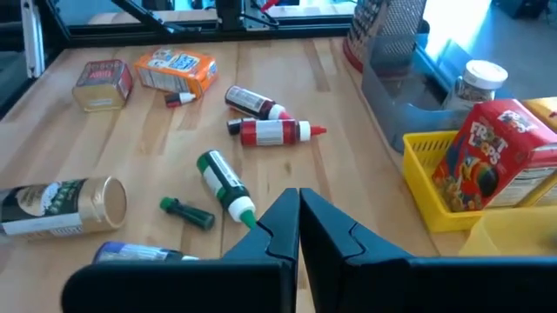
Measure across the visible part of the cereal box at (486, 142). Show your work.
Physical size ≈ 7.6 cm
Edge pixels: (469, 113), (509, 182)
Apparent size = √((509 - 469)² + (182 - 113)²) = 80 px
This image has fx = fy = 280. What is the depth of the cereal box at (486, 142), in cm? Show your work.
Depth = focal length × physical size / apparent size = 280 × 7.6 / 80 = 26.6 cm
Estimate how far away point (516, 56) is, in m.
2.223
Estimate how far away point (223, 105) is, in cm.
46.7
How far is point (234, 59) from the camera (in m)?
0.568
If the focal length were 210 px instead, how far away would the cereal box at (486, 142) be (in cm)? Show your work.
Depth = focal length × physical size / apparent size = 210 × 7.6 / 80 = 19.9 cm
